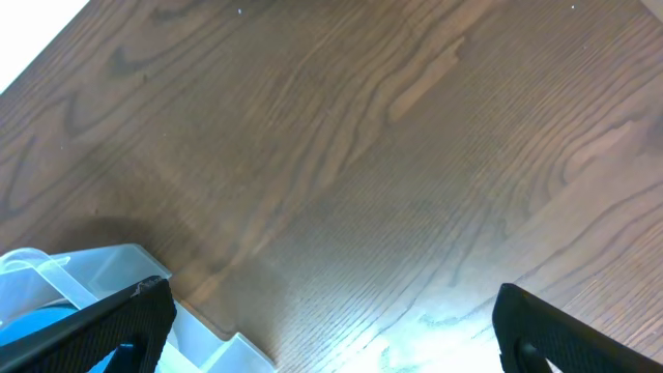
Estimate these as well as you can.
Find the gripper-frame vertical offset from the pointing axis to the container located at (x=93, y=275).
It's 13.3 centimetres down in the gripper's frame.
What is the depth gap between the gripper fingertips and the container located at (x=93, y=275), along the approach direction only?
Something like 17.3 centimetres.
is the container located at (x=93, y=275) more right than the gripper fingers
no
